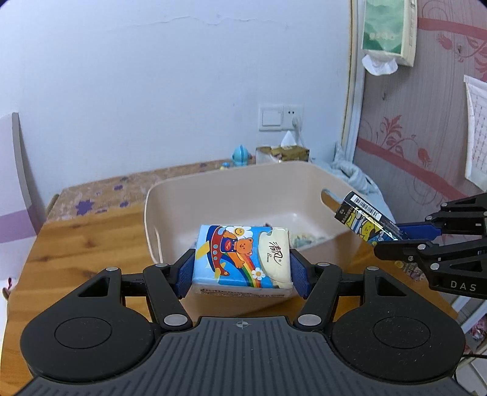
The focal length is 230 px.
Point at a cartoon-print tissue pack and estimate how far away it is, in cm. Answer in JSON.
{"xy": [240, 261], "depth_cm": 13.4}
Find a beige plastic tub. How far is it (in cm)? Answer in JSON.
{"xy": [281, 194], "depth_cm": 44.0}
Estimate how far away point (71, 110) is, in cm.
47.9
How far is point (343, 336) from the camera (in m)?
0.05
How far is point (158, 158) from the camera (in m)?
0.66
